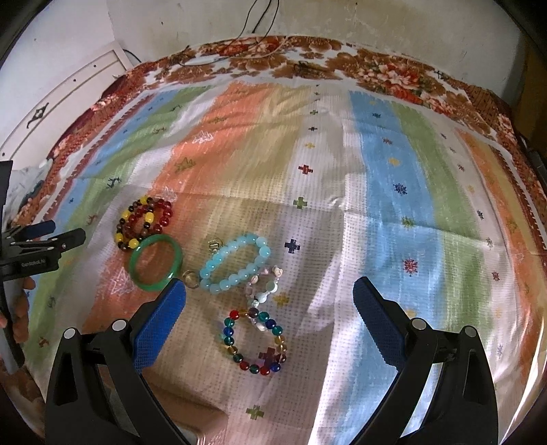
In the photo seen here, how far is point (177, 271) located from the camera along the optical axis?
213 mm

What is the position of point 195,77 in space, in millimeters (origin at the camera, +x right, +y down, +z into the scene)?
(-265, -503, 558)

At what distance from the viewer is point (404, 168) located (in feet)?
0.920

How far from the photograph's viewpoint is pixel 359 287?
0.105m

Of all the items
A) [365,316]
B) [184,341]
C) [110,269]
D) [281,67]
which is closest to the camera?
[365,316]

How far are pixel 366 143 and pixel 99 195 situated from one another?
0.482 m

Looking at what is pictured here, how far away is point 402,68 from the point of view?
49.5 centimetres

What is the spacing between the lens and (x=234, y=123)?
14.40 inches

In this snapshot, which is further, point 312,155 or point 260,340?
point 312,155

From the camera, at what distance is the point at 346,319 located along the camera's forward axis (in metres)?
0.177

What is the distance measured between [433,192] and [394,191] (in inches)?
3.25

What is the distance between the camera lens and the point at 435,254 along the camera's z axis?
0.204 m

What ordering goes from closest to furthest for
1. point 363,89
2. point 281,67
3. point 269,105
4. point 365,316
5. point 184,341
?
point 365,316 < point 184,341 < point 269,105 < point 363,89 < point 281,67

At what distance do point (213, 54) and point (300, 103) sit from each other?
590 mm

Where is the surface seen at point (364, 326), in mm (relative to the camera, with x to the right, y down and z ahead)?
(89, 100, 174)

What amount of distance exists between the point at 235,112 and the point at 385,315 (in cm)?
43.0

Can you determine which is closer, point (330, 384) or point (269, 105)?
point (330, 384)

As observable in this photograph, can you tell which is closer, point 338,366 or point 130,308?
point 338,366

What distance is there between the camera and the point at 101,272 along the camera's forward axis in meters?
0.207

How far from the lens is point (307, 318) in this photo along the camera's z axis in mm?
180

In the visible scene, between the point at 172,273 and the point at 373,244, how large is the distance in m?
0.226

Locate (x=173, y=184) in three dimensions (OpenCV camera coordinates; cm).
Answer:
(-14.8, -6.0, 28.7)

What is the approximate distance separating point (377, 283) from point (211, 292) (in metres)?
0.172
